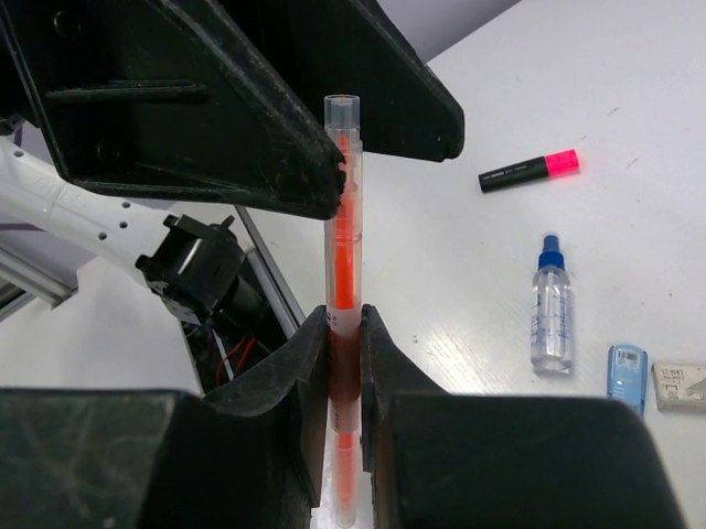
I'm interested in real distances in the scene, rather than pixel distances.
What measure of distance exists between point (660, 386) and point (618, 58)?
0.433 metres

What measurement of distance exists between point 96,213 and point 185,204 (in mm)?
312

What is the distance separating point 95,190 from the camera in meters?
0.115

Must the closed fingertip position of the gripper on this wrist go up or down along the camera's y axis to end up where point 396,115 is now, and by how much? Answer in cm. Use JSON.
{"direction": "up", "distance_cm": 5.9}

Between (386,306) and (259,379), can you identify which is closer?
(259,379)

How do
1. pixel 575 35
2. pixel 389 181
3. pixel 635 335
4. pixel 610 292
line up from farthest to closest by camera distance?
pixel 575 35 > pixel 389 181 > pixel 610 292 > pixel 635 335

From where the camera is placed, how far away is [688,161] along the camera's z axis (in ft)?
1.403

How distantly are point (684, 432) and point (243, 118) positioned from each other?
0.367m

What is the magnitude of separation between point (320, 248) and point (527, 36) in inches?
17.63

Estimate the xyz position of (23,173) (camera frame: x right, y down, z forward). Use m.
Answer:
(-0.292, -0.076, 0.368)

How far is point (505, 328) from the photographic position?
0.395 m

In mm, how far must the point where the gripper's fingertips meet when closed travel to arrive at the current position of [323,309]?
14

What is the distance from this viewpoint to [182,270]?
1.250 ft

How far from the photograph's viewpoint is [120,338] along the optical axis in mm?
560

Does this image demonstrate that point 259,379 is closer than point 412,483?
No

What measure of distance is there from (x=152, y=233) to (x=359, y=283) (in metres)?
0.327

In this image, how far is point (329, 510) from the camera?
348 mm

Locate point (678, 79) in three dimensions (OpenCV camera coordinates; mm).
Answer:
(364, -209, 492)

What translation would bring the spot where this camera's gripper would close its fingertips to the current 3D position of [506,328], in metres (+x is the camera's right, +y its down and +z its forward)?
(0.137, 0.043, 0.245)

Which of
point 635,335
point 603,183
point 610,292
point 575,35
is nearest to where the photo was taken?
point 635,335

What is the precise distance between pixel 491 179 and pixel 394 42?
400 mm

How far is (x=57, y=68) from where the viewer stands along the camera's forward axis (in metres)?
0.105

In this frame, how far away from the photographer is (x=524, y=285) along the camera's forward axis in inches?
16.25

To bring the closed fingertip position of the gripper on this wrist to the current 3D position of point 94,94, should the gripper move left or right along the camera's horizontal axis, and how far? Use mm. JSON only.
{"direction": "left", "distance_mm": 59}

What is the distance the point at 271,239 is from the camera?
574mm

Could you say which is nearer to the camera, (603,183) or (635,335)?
(635,335)

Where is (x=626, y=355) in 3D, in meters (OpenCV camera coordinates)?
(0.206, 0.074, 0.335)
